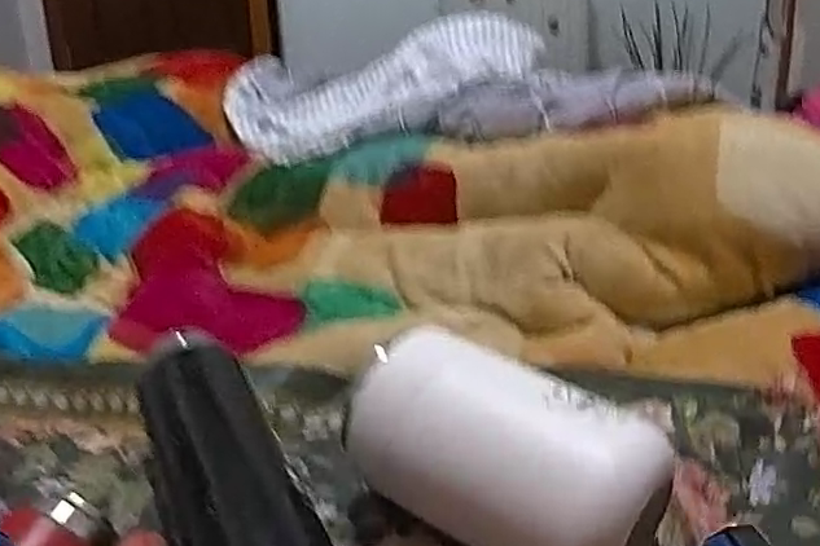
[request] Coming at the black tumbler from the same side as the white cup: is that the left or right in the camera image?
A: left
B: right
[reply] B
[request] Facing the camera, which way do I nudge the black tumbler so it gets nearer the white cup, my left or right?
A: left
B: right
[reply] A
